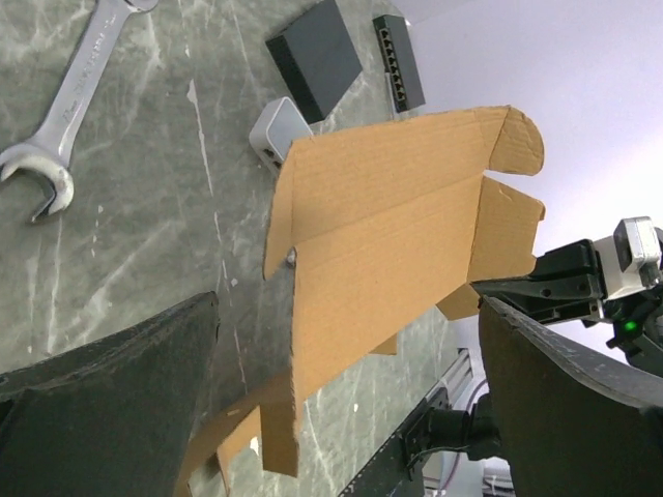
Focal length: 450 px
> Suppose the image is mirrored so that its top and bottom trade places. Is the wrench @ (37,155) then on the left or right side?
Left
> To find the wrench @ (37,155) in a copy of this photo flipped top-to-bottom, should you look on the left or right?
Left
